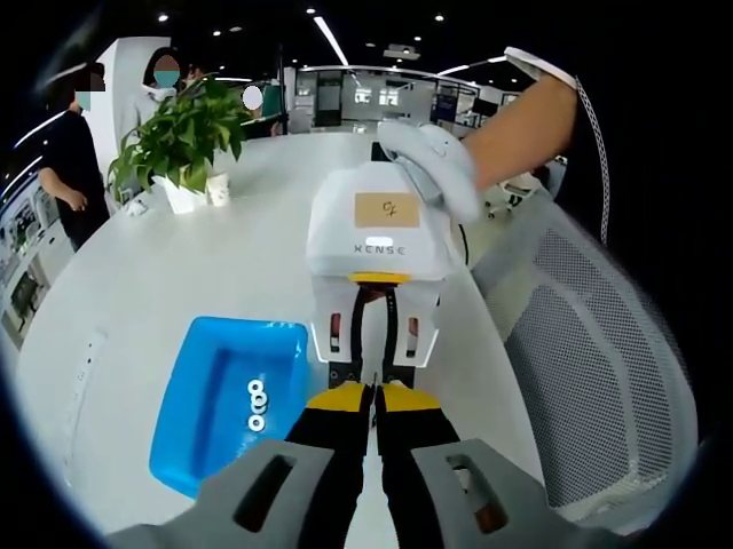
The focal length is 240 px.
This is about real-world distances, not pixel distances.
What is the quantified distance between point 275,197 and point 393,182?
0.518m

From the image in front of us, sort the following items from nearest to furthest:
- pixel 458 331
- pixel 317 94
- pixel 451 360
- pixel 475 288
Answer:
pixel 451 360 → pixel 458 331 → pixel 475 288 → pixel 317 94

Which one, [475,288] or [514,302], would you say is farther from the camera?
[475,288]

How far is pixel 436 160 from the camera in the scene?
9.1 cm

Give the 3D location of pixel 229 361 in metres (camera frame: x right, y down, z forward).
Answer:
(-0.149, 0.091, 0.213)

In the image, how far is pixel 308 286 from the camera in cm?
31.1

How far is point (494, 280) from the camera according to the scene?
32.9 centimetres

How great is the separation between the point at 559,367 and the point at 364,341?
0.750ft

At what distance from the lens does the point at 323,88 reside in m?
3.971

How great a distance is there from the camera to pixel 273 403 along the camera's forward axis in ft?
0.613

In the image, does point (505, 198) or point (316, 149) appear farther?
point (505, 198)

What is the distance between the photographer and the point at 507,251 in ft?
1.012

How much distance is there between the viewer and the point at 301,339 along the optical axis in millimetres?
193

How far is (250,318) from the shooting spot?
262 mm

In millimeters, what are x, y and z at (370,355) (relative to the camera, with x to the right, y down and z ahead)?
(0, 82, 240)

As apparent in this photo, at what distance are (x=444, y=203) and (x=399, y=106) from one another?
5393 mm

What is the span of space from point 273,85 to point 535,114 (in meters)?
1.652

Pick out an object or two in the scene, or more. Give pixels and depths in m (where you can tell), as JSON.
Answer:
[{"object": "thin metal tweezers", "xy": [372, 378], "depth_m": 0.220}, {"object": "container", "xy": [207, 422], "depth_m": 0.157}, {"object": "mesh chair", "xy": [594, 343]}]
